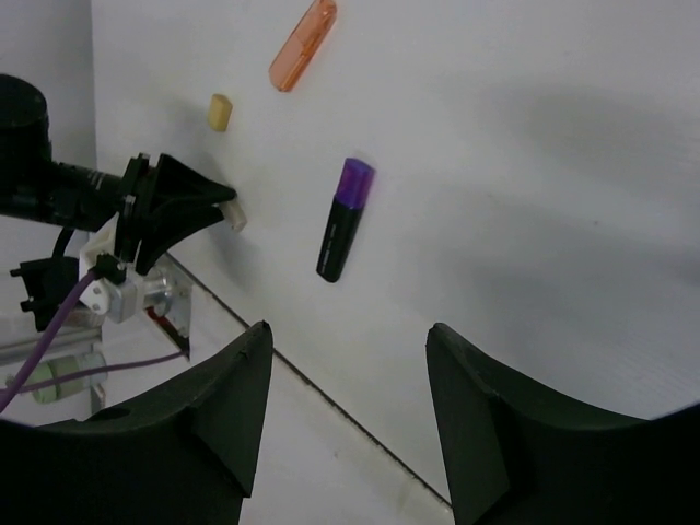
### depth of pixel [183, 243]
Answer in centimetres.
56.6 cm.

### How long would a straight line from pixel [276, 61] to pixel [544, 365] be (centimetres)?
31.8 cm.

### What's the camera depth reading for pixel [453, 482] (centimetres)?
11.2 cm.

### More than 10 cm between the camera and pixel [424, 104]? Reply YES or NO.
YES.

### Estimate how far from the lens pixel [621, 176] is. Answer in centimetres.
21.8 cm.

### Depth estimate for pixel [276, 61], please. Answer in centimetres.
36.7 cm.

